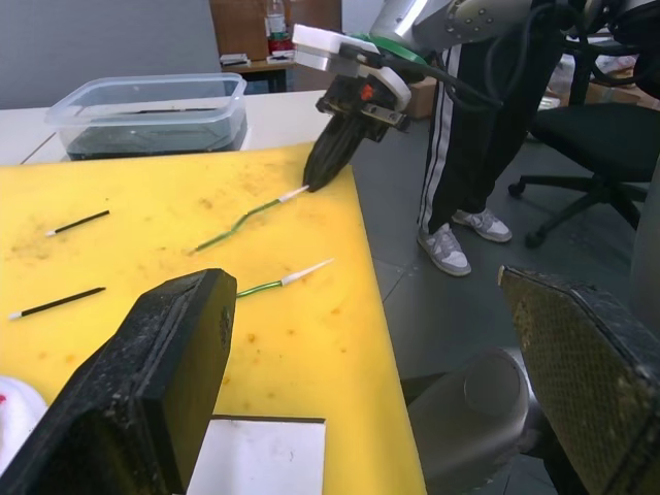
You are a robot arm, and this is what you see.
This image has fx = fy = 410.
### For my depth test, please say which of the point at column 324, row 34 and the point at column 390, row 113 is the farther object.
the point at column 390, row 113

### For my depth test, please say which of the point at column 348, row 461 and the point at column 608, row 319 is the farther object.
the point at column 348, row 461

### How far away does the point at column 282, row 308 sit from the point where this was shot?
247 millimetres

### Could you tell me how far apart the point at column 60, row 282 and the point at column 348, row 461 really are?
214 millimetres

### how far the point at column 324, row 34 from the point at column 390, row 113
85 millimetres

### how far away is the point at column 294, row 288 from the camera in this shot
261 millimetres

